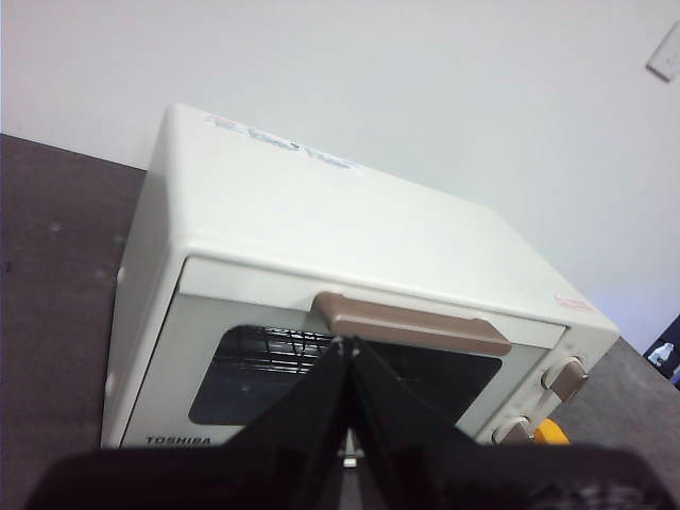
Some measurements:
Q: Locate the oven and estimate the distance from the camera (mm).
A: (319,245), 286 mm
Q: Which sits closer to the camera, the point at (381,295) or the point at (47,252), in this frame? Reply in plain English.
A: That's the point at (381,295).
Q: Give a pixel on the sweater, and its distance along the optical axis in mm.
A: The camera can't see the sweater from here.
Q: is the camera less than 2000 mm away from the point at (660,323)
A: Yes
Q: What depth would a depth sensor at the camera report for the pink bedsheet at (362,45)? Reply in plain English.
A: This image doesn't seem to have a pink bedsheet in it.
